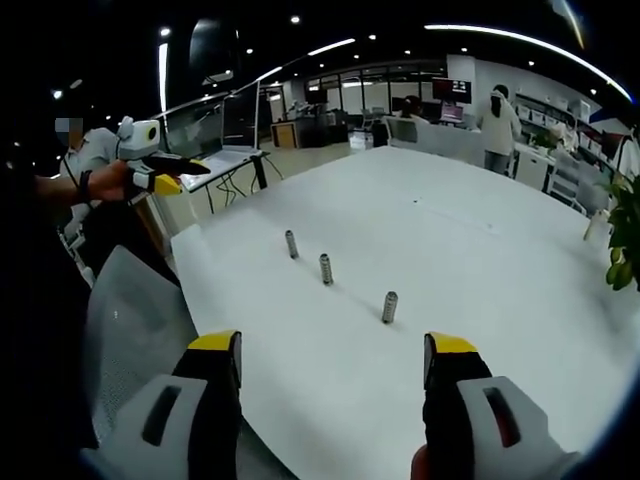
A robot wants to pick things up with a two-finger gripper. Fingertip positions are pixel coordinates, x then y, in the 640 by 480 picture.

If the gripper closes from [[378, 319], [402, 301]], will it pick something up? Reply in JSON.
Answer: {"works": true}

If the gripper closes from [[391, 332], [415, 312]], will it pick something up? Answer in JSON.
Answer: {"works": false, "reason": "misses"}

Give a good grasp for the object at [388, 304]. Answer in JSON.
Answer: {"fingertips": [[376, 321], [402, 298]]}

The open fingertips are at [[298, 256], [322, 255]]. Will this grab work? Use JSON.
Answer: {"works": false, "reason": "misses"}

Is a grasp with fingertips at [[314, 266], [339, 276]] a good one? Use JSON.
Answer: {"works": true}

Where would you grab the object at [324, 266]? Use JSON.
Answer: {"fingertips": [[314, 278], [336, 264]]}

